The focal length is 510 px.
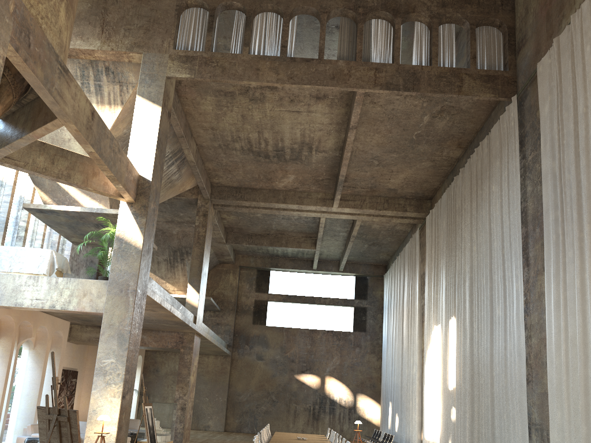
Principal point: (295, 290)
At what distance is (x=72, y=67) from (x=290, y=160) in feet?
22.2

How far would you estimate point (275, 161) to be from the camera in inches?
652

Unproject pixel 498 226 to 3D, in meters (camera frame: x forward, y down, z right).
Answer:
(11.56, -1.45, 4.62)

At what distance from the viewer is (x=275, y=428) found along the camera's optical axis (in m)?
26.1

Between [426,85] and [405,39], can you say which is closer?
[426,85]

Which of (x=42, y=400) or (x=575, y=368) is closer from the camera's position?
(x=575, y=368)

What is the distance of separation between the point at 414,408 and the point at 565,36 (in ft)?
42.2

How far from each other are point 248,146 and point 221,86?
3.03 metres

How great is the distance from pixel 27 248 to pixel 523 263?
1101 centimetres

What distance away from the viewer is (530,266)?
33.7 feet

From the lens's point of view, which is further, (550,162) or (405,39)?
(405,39)

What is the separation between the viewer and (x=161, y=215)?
2075 cm

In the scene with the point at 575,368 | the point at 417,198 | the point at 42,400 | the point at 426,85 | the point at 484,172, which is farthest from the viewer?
the point at 417,198

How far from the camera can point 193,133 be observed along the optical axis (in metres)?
15.1

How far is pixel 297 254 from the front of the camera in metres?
26.8

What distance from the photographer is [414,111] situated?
13.2 meters

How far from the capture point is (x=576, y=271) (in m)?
8.12

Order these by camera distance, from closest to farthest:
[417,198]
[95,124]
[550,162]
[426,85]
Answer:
[95,124], [550,162], [426,85], [417,198]

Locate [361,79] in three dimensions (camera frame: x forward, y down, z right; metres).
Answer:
(11.55, -4.80, 1.49)

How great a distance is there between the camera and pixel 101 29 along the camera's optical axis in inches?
464

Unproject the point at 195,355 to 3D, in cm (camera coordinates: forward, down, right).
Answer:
(1792, 230, -354)

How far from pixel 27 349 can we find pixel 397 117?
48.3m

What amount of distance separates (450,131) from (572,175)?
20.2ft
